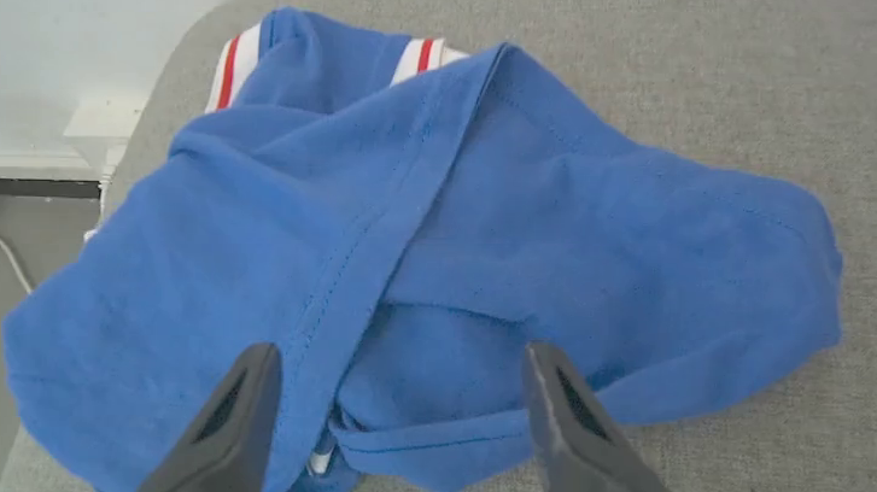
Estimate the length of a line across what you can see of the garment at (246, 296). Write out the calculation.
True size: about 22.4 cm
Edges: (7, 379), (665, 152)
Apparent size = sqrt((665 - 7)^2 + (379 - 152)^2) = 696 px
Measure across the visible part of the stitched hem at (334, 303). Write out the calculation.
True size: about 1.7 cm
Edges: (315, 294), (369, 320)
Apparent size = sqrt((369 - 315)^2 + (320 - 294)^2) = 60 px
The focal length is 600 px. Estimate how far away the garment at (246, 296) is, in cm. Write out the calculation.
Depth = focal length * true size / apparent size = 600 * 22.4 / 696 = 19.3 cm
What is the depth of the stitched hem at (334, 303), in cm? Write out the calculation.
Depth = focal length * true size / apparent size = 600 * 1.7 / 60 = 17.0 cm
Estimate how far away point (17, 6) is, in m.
0.50
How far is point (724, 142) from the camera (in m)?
0.23
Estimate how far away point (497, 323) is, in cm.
16.8
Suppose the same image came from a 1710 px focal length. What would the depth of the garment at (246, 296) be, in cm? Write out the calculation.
Depth = focal length * true size / apparent size = 1710 * 22.4 / 696 = 55.0 cm
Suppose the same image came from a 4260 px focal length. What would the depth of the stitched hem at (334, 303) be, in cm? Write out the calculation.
Depth = focal length * true size / apparent size = 4260 * 1.7 / 60 = 120.7 cm
